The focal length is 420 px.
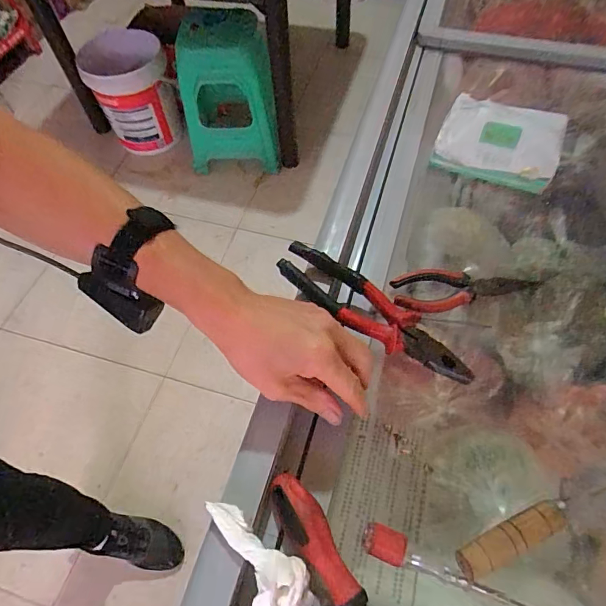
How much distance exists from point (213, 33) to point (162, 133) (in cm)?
41.3

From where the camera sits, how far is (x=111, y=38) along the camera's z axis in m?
1.547

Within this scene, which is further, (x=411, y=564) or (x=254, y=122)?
(x=254, y=122)

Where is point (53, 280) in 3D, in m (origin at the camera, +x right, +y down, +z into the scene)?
(-0.810, -0.072, 1.370)

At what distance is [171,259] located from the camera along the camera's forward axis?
32.9 cm

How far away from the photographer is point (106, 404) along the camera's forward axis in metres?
1.216

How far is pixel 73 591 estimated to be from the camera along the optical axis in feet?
3.201

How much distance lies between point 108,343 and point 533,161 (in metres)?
1.213

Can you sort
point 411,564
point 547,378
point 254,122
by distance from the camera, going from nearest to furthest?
point 411,564
point 547,378
point 254,122

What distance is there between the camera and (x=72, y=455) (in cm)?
113.5

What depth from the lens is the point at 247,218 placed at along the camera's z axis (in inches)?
57.63

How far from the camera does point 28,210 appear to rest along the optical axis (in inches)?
13.11

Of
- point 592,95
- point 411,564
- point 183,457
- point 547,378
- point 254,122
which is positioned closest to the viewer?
point 411,564

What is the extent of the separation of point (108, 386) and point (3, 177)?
1.045m

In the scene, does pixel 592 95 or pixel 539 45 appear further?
pixel 592 95

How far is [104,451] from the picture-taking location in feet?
3.744

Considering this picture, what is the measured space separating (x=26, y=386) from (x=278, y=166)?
3.666 feet

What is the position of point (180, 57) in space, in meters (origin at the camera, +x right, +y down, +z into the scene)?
(-0.433, -0.872, 1.497)

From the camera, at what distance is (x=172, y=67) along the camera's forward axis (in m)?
1.546

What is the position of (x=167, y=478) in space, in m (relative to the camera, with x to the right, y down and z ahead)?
(-0.352, 0.455, 1.095)

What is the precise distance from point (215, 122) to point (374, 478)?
1492 mm

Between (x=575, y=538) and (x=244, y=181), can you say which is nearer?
(x=575, y=538)

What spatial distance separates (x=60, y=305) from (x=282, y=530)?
49.91 inches
